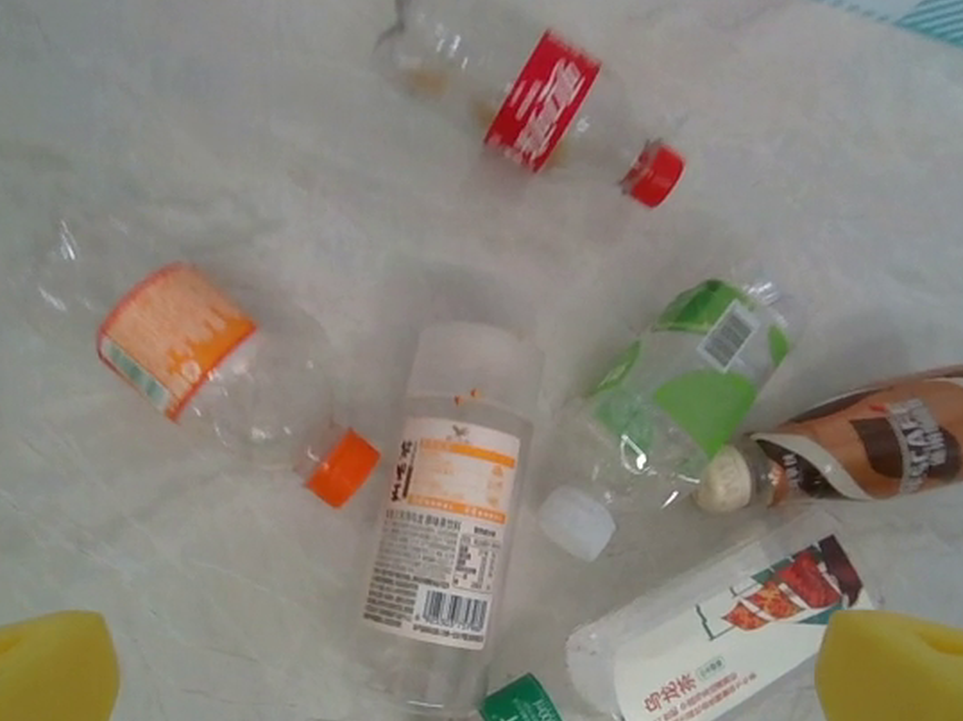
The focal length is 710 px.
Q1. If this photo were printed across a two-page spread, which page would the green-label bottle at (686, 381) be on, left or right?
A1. right

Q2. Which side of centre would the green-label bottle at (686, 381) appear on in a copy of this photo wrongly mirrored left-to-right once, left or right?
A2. left

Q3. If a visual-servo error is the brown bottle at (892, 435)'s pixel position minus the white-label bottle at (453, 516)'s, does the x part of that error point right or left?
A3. right

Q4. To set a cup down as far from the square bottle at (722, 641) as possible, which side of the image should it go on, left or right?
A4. left

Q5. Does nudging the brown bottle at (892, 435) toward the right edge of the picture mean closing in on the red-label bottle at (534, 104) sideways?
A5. no

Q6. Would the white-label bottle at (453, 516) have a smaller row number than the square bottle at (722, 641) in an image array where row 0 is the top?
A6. yes

